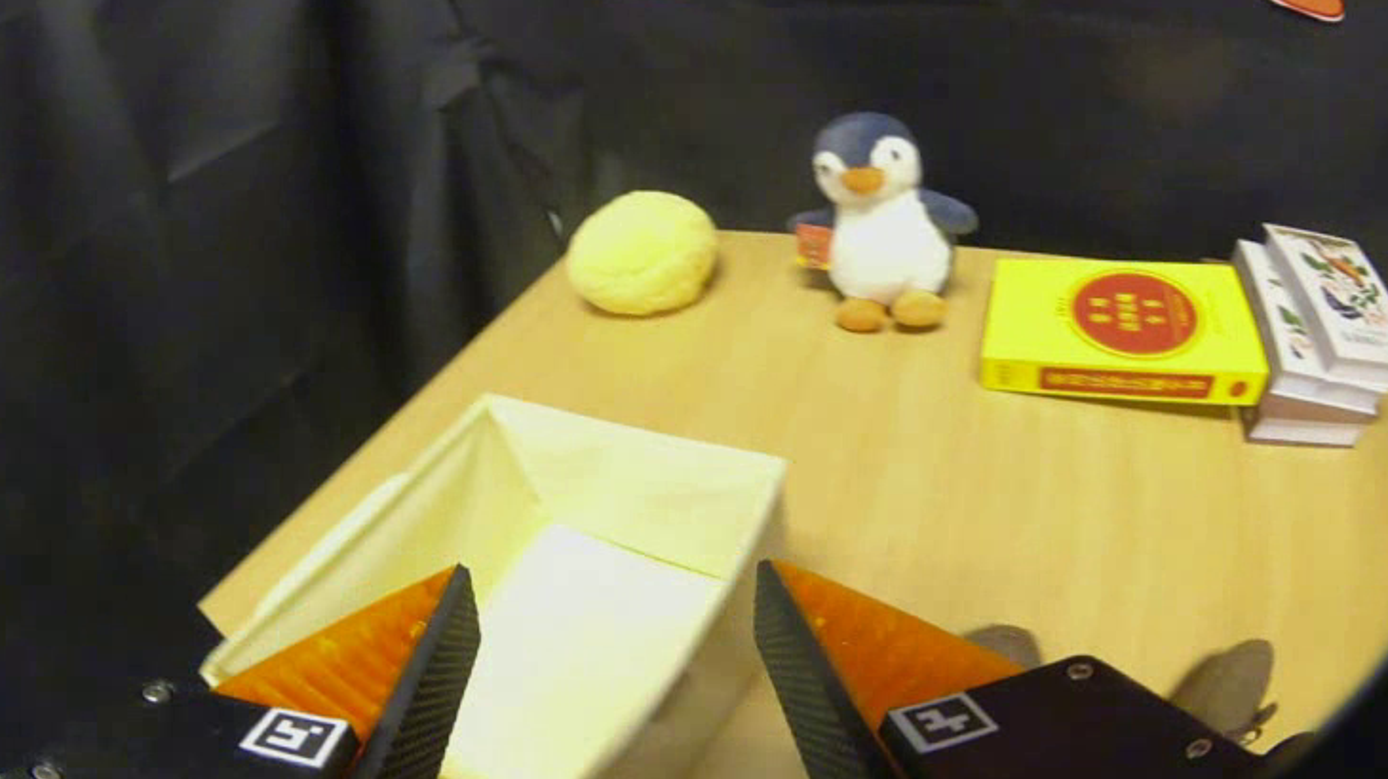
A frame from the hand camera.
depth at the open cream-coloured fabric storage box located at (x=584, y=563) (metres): 0.41
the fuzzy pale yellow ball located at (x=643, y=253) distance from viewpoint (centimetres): 65
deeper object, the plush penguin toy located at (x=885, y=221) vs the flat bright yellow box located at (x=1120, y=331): plush penguin toy
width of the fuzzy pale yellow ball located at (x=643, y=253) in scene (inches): 7
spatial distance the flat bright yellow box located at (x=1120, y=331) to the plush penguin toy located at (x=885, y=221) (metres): 0.26
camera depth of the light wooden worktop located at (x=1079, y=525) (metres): 0.32
